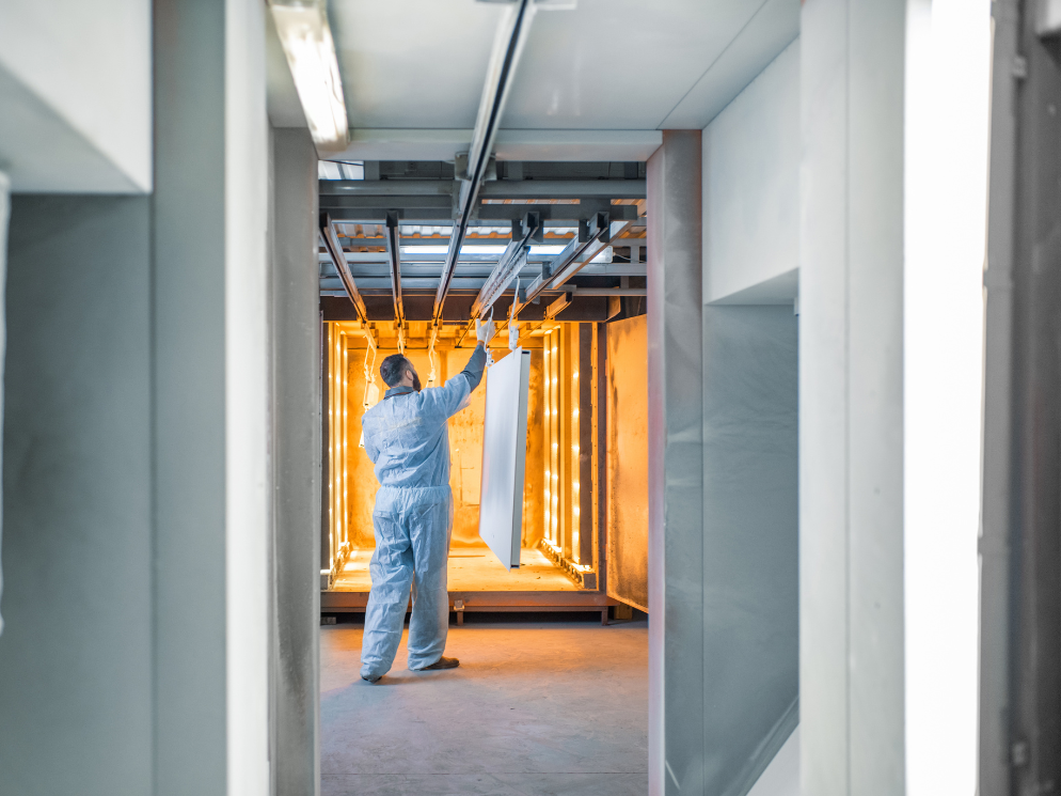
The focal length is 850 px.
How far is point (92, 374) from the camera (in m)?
1.532
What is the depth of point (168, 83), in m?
1.552
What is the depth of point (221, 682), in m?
1.555
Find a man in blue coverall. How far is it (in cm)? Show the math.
Location: (412, 513)
Endpoints: (386, 672), (479, 326)
Apparent size = √((479 - 386)² + (672 - 326)²) = 358 px
Real size ≈ 175.5 cm
Depth = focal length · real size / apparent size = 850 · 175.5 / 358 = 416.7 cm
